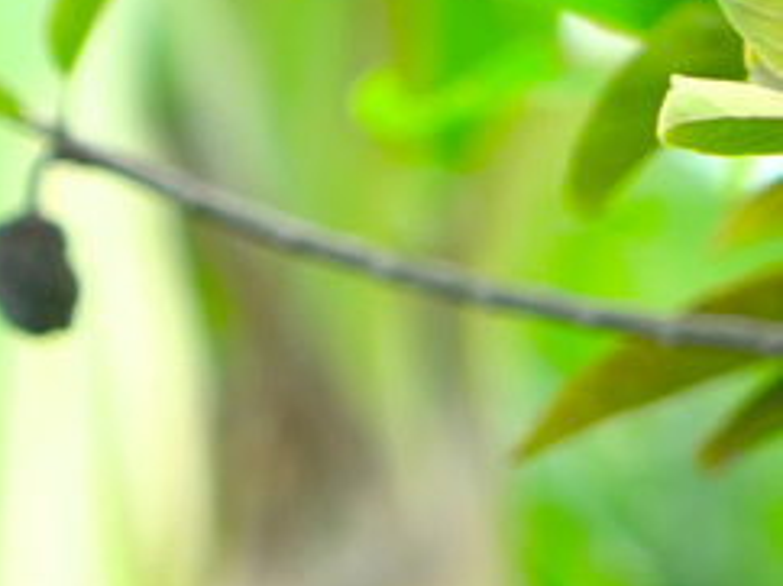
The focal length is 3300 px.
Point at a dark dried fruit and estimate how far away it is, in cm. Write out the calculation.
Position in the image: (30, 273)
Edge pixels: (14, 218), (46, 331)
Size in the image = √((46 - 14)² + (331 - 218)²) = 117 px
Real size ≈ 3.0 cm
Distance from the camera = focal length · real size / size in the image = 3300 · 3.0 / 117 = 84.6 cm
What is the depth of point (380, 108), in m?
0.996
